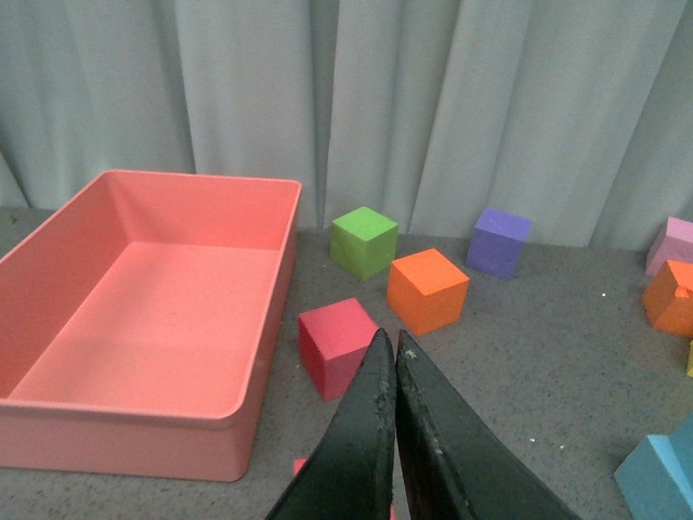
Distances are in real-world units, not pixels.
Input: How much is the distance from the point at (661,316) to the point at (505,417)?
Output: 0.249 m
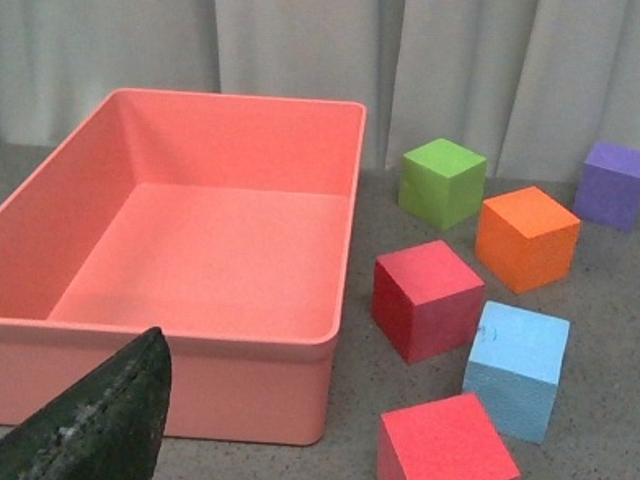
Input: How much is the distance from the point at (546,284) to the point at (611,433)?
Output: 0.162 m
